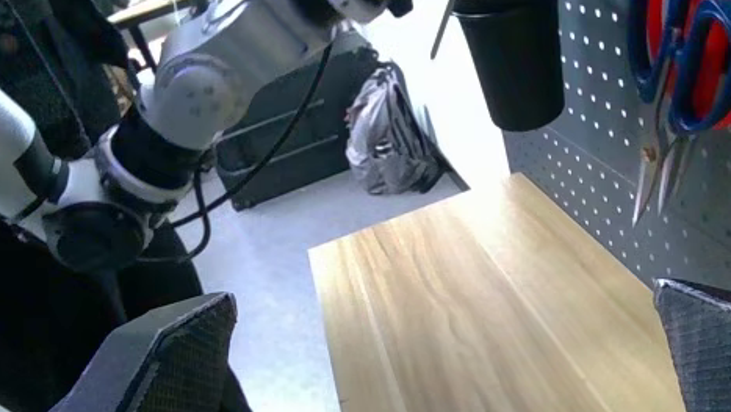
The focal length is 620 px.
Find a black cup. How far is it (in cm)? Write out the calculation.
Location: (512, 24)
Endpoints: (466, 41), (557, 37)
Size in pixels = √((557 - 466)² + (41 - 37)²) = 91 px
Physical size ≈ 6.1 cm
Depth = focal length × physical size / size in pixels = 620 × 6.1 / 91 = 41.6 cm
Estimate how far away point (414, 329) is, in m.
0.568
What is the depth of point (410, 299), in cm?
60.9
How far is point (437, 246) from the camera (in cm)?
68.2
